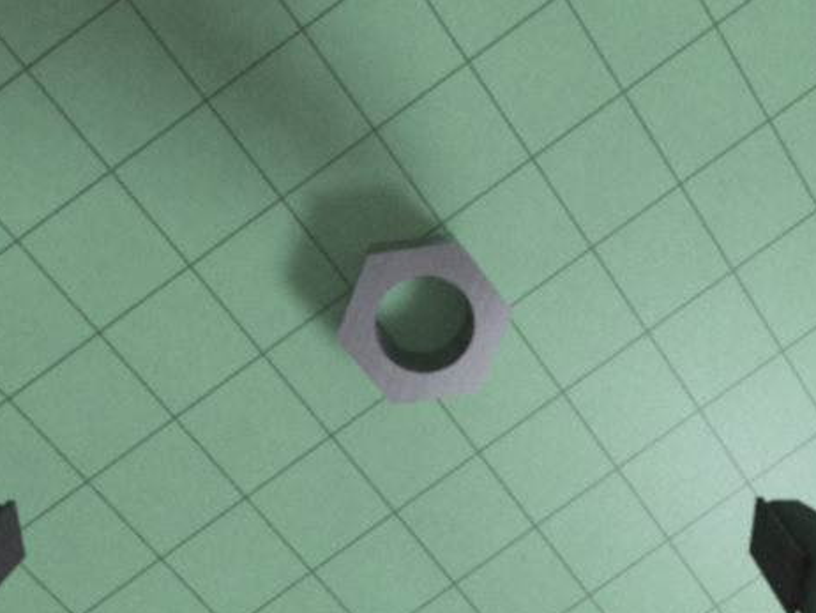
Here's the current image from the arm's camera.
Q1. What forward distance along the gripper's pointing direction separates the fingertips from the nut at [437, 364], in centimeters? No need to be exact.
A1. 5 centimeters

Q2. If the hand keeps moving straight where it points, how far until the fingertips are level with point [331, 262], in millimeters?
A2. 66 millimeters

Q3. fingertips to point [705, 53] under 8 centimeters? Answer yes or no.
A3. no

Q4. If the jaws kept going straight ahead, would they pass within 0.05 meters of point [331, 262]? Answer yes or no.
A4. yes

